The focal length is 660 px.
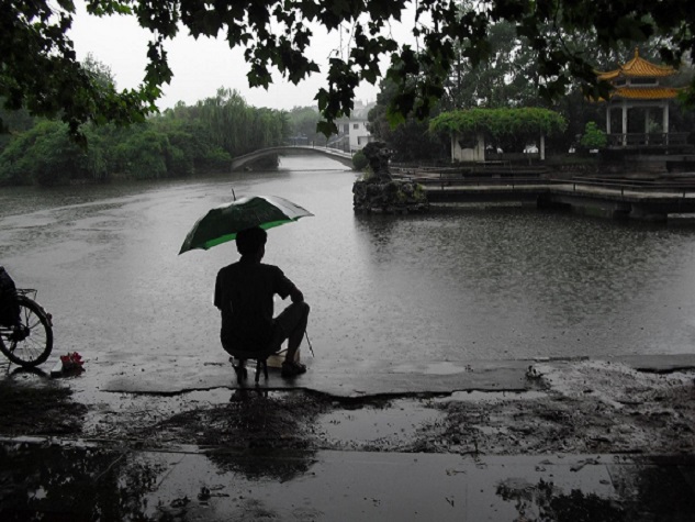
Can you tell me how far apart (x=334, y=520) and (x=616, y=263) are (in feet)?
37.4

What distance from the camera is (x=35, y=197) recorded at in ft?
118

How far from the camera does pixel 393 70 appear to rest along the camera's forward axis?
4.46 meters

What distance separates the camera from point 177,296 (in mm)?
10773

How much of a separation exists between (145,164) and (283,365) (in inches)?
2018

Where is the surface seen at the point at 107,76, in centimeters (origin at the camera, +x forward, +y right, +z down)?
(6781, -2455, -1883)

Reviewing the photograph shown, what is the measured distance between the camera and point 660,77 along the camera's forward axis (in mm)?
37781

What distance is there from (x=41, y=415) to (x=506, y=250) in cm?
1214

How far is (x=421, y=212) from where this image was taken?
23.8m

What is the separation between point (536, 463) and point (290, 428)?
57.3 inches

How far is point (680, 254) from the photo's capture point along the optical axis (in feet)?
44.5

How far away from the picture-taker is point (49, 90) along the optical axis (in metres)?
5.98

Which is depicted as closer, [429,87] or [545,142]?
[429,87]

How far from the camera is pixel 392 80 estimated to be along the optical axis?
4480mm

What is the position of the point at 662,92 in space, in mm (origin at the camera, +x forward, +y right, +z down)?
(36625, 17375, -9263)

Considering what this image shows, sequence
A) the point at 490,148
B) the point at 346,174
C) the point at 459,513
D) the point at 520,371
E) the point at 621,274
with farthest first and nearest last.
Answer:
1. the point at 346,174
2. the point at 490,148
3. the point at 621,274
4. the point at 520,371
5. the point at 459,513

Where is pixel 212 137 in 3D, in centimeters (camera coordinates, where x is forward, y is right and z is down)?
(6181, -1257, -1144)

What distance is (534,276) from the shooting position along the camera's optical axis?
11.8 meters

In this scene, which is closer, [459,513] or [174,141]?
[459,513]

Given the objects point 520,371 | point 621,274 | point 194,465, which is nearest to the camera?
point 194,465

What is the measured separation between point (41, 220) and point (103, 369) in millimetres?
20425

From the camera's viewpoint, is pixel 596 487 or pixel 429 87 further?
pixel 429 87

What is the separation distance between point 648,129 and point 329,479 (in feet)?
134
